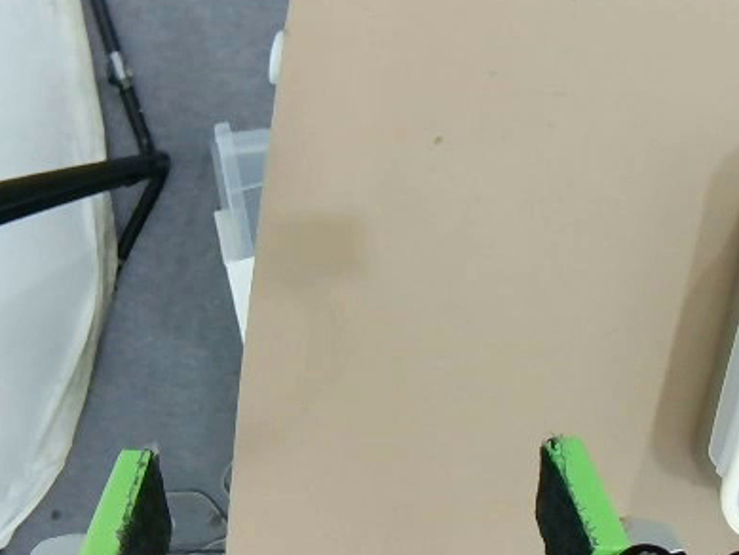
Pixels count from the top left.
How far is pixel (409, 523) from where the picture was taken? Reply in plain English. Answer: 0.354 meters or so.
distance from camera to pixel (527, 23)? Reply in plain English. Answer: It's about 0.294 meters away.
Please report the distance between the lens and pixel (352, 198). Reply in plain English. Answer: Close to 0.310 meters.
